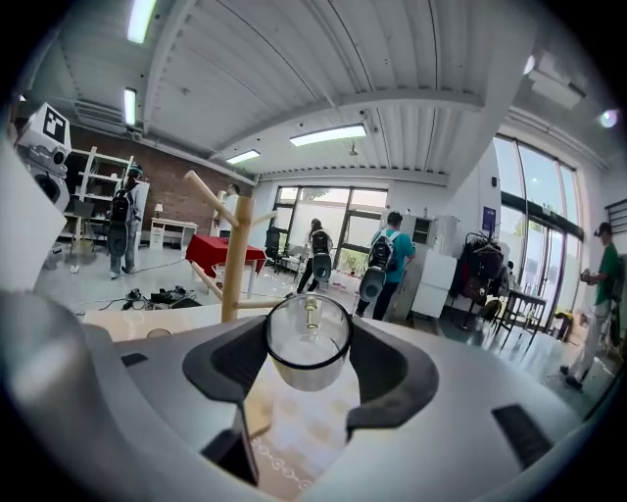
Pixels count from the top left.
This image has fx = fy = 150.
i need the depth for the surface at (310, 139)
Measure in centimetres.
Approx. 192.7 cm
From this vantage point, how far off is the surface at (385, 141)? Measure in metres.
Approx. 1.984 m
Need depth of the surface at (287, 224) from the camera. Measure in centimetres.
Approx. 444.6 cm
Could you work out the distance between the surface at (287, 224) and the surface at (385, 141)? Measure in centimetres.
Approx. 330.3 cm
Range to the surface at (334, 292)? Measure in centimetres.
Approx. 307.6 cm
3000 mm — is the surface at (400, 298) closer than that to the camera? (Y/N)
Y
